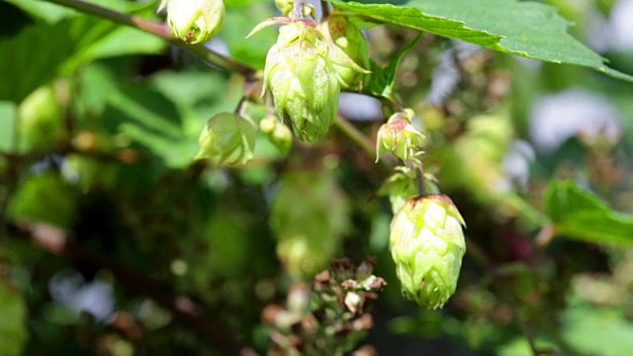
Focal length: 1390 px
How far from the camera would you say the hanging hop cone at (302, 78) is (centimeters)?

About 36.9 cm from the camera.

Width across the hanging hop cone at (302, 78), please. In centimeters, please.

Best guess: 1.9 cm.

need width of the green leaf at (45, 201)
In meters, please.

It measures about 0.029 m.

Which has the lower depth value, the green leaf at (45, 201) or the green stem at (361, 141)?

That's the green stem.

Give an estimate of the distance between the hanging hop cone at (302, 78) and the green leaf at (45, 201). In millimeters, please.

~266 mm

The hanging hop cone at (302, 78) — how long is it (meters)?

My estimate is 0.033 m.

